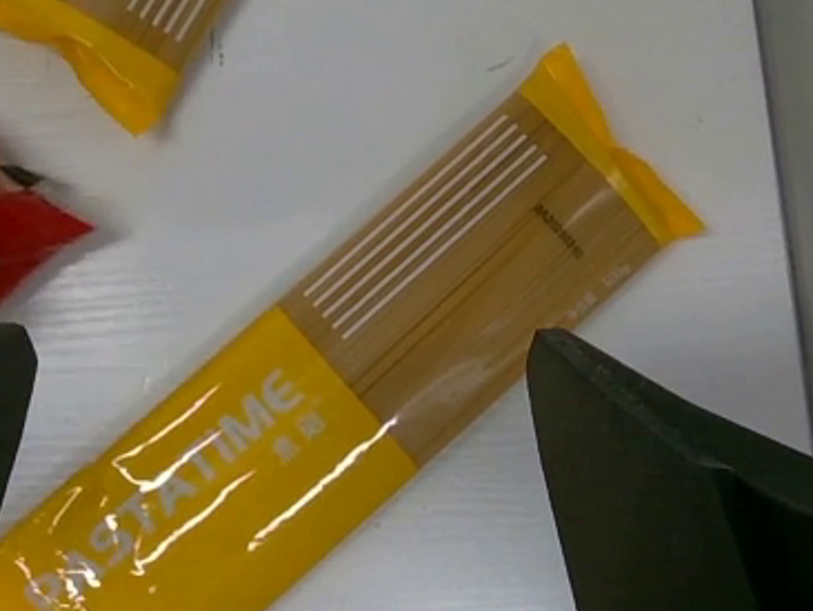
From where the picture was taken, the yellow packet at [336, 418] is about 13 in away.
